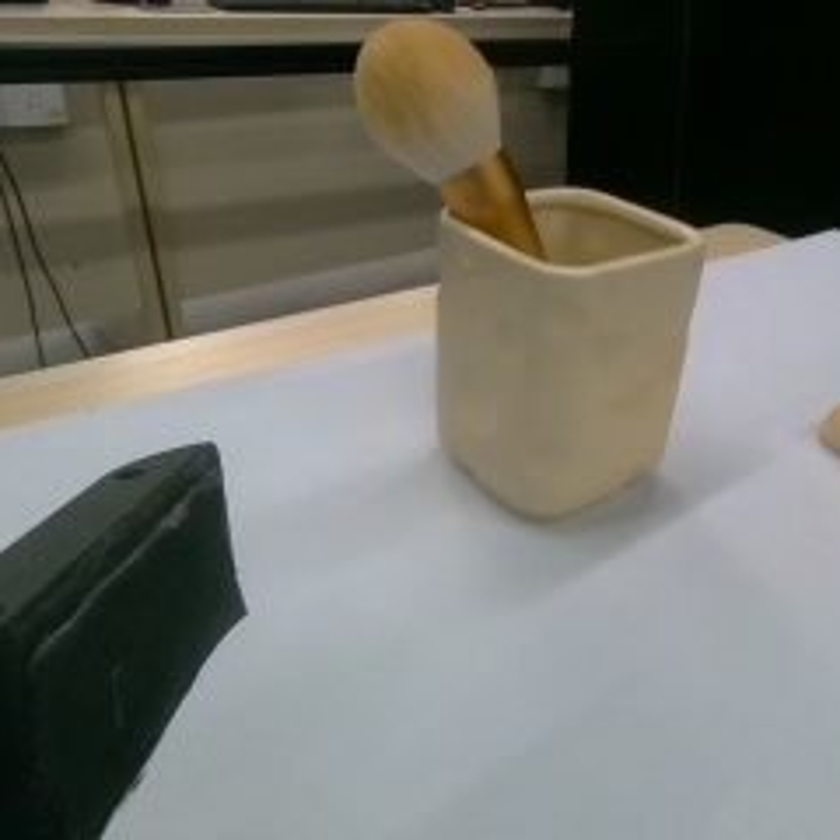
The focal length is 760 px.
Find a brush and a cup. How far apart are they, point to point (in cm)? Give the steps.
Brush: pixel (425, 78), depth: about 25.4 cm
Cup: pixel (565, 327), depth: about 25.3 cm
Gap in the image plane: about 9.6 cm
Depth gap = 25.4 - 25.3 = 0.1 cm
Total distance = sqrt(gap in the image plane^2 + depth gap^2) = sqrt(9.6^2 + 0.1^2) = 9.6 cm
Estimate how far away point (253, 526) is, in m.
0.29
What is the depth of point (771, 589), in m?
0.28
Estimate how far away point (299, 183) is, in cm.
149.0
